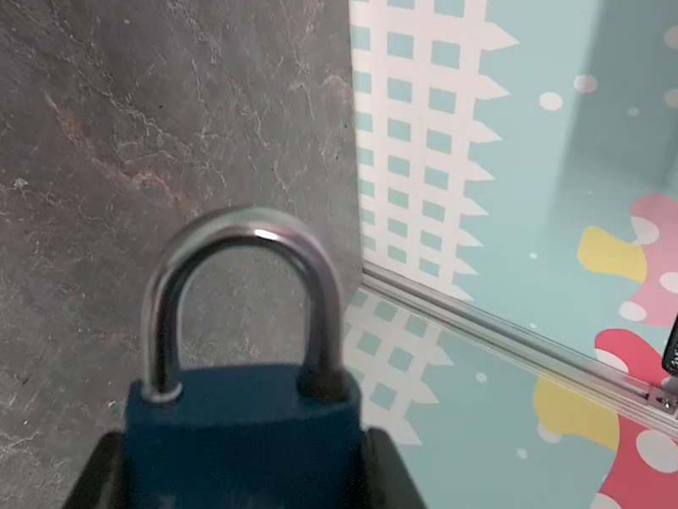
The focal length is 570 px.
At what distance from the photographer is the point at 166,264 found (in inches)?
3.23

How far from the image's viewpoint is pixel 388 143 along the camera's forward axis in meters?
0.745

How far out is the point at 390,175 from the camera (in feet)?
2.591

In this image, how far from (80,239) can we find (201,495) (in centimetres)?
28.6

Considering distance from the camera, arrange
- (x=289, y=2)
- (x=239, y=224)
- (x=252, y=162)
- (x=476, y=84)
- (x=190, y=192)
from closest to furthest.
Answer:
(x=239, y=224)
(x=190, y=192)
(x=289, y=2)
(x=252, y=162)
(x=476, y=84)

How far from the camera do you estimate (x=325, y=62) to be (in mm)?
554

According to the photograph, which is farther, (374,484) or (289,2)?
(289,2)

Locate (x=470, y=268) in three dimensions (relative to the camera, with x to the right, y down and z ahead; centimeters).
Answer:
(17.6, 1.1, 85.7)

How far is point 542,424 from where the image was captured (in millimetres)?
856

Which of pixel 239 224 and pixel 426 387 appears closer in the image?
pixel 239 224

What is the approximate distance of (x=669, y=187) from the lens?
0.622 m

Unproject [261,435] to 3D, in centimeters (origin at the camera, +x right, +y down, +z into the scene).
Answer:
(-1.2, 2.3, 8.4)

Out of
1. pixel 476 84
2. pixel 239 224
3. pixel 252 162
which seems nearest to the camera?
pixel 239 224

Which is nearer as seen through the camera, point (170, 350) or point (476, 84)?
point (170, 350)

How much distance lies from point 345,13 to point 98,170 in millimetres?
333

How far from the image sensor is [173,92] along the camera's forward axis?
358mm

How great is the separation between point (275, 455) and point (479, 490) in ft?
2.577

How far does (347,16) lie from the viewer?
22.12 inches

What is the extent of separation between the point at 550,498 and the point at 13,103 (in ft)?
2.506

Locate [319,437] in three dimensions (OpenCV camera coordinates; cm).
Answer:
(-0.4, 2.3, 8.6)

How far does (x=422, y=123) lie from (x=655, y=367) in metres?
0.416

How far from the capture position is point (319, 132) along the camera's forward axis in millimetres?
596

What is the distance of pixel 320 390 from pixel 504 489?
78.9 cm
